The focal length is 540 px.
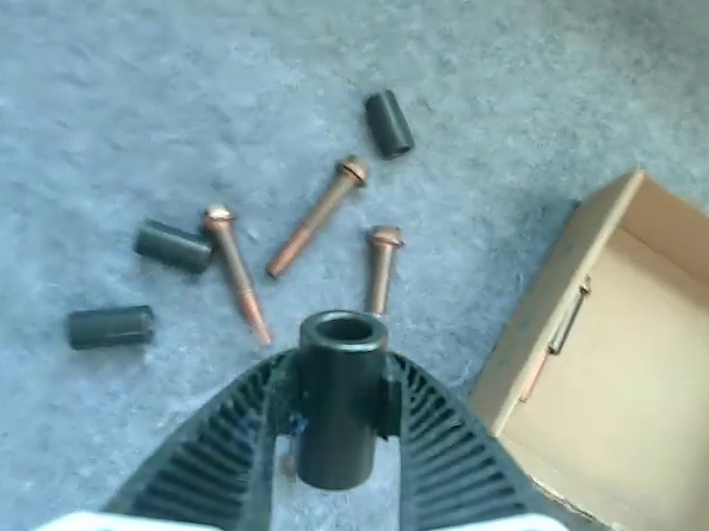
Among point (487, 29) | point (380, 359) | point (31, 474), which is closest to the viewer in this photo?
point (380, 359)

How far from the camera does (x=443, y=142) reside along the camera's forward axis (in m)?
0.305

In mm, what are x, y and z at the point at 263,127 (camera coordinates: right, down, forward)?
(-49, -75, 292)

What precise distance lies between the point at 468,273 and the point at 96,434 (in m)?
0.198

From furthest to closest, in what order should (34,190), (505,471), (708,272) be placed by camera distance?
1. (708,272)
2. (34,190)
3. (505,471)

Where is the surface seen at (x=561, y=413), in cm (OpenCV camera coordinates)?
(10.8, 7.7, 27.8)

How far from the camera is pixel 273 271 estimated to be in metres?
0.271

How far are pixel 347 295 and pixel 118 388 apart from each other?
0.117 meters

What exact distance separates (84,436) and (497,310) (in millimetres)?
210

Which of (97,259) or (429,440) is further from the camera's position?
(97,259)

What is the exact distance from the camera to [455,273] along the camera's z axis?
289 millimetres

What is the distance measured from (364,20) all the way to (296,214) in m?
0.126

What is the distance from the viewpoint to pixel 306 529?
251mm

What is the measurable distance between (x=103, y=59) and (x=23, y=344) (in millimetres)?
151

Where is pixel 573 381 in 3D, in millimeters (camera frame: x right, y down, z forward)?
(116, 61, 283)

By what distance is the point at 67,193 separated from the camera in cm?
27.0

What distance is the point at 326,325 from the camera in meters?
0.118

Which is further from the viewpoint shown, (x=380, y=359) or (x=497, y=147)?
(x=497, y=147)

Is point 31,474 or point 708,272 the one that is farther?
point 708,272

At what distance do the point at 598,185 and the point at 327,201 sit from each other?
162mm

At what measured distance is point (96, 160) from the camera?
0.276 meters

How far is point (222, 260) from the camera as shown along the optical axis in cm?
27.3

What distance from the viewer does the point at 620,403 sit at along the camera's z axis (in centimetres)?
28.4
